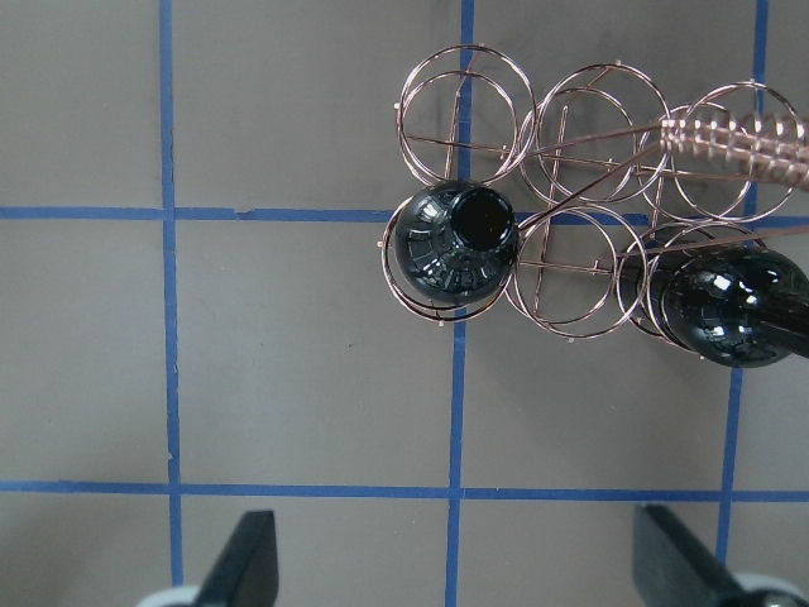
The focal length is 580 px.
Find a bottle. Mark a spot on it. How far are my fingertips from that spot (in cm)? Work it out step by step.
Where the fingertips would meet: at (451, 519), depth ~ 16.0 cm
Bottle: at (456, 237), depth ~ 23.4 cm
Ahead = object depth - fingertip depth = 23.4 - 16.0 = 7.4 cm
Right of the fingertips ~ 0.7 cm
Down from the fingertips ~ -8.5 cm
Total distance = sqrt(ahead**2 + right**2 + down**2) = sqrt(7.4**2 + 0.7**2 + (-8.5)**2) = 11.3 cm
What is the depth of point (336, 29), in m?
0.47
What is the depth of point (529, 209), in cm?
48.4
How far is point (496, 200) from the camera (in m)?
0.23
